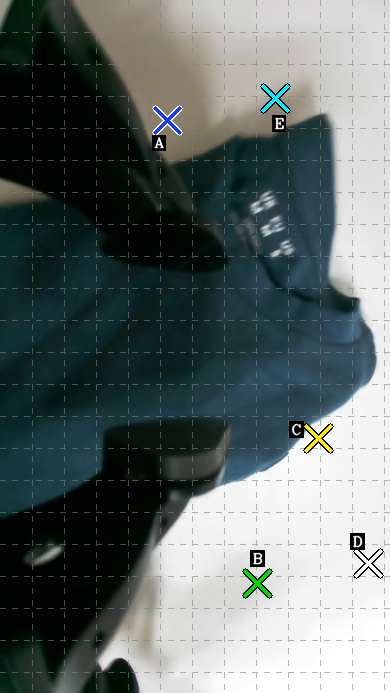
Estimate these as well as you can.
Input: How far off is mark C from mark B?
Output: approximately 11.2 cm
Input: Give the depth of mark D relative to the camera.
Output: approximately 23.0 cm
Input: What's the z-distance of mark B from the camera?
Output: approximately 20.6 cm
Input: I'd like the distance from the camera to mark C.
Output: approximately 20.6 cm
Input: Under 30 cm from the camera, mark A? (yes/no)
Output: yes
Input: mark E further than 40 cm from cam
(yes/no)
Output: no
